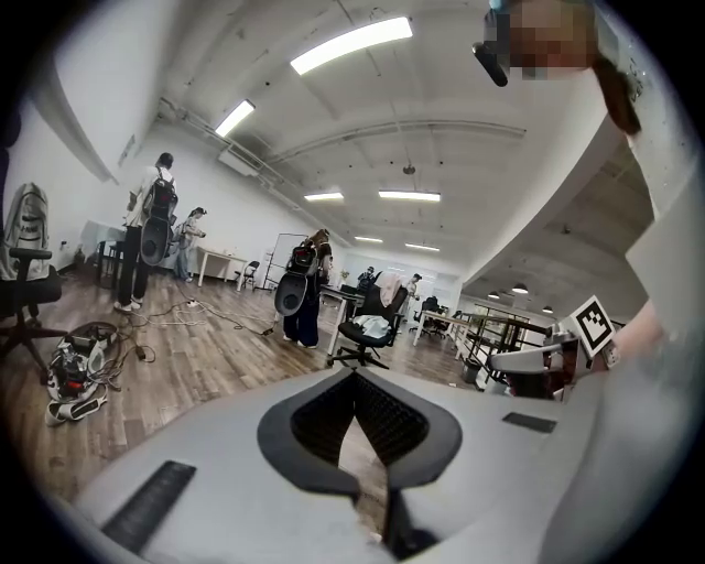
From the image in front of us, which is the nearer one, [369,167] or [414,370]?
[414,370]

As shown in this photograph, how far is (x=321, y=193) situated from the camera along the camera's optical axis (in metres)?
4.054

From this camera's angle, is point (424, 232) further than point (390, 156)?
Yes

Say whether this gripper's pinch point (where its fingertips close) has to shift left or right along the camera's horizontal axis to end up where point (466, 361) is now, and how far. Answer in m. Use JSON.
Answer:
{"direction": "right", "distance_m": 1.649}

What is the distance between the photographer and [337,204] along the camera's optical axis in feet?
19.217

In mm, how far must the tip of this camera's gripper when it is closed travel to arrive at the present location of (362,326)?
1707

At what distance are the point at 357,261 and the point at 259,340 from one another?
17.953ft

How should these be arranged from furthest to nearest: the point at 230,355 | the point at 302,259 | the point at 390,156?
the point at 390,156 → the point at 302,259 → the point at 230,355

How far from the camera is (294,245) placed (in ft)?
13.541

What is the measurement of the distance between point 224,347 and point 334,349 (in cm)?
121.0

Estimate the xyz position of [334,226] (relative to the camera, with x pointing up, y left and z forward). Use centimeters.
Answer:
(235.4, 81.8, 671.1)

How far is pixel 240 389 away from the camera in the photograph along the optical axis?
89.0 cm

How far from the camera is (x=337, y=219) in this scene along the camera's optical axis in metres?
6.790

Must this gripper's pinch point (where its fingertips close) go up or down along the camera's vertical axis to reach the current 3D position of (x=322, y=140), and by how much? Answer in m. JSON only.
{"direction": "up", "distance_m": 2.887}

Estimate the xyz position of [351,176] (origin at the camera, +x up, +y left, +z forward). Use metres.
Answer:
(2.891, 0.054, 4.085)

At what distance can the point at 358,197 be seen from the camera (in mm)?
5088

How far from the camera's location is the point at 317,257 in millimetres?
1836

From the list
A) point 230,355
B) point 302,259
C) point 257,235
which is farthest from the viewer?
point 257,235

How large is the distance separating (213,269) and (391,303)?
182.85 inches

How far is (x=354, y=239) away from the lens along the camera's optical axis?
274.99 inches

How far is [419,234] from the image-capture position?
19.860 ft

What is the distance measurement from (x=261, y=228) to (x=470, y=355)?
242.60 inches

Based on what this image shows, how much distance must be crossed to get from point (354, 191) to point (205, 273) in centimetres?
487.4

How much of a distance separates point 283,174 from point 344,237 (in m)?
3.405

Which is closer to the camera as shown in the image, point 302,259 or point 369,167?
point 302,259

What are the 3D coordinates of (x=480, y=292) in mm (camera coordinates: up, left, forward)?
(-401, -5122, 5758)

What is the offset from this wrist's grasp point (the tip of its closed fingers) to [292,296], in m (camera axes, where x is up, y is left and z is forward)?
(-0.104, 0.679, 1.638)
